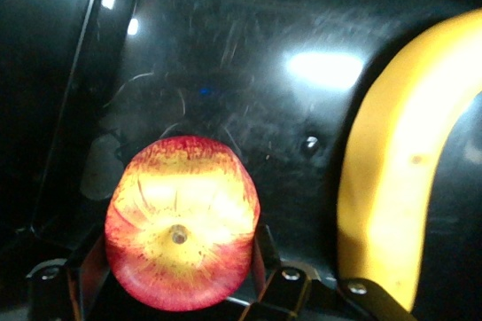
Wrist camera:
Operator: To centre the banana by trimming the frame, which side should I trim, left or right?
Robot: left
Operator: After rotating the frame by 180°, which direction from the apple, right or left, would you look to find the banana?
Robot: left
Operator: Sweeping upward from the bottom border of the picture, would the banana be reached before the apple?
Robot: no
